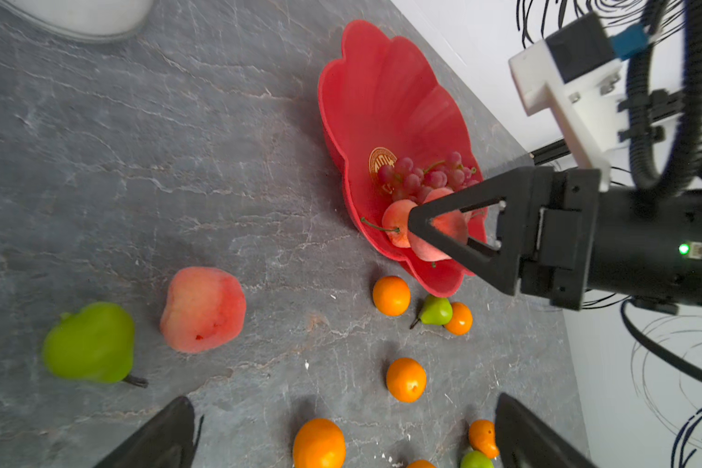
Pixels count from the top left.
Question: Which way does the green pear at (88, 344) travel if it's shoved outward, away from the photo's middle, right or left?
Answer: Left

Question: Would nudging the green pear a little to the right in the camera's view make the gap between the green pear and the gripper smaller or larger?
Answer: Smaller

